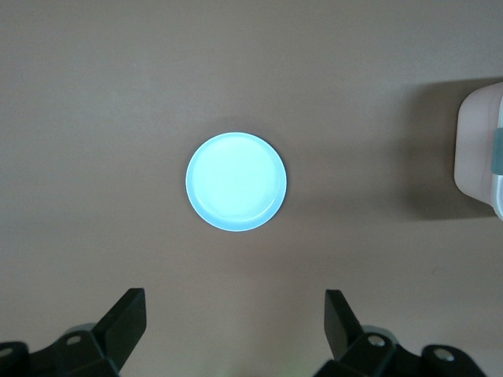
**Tell me how wide the blue plate is.**
Around 18.8 centimeters.

**What's the straight distance from the box at x=479, y=149 over to the blue plate at x=235, y=181?**
Around 40.7 centimeters.

**What is the distance between the camera and the blue plate?**
Around 57.8 centimeters.

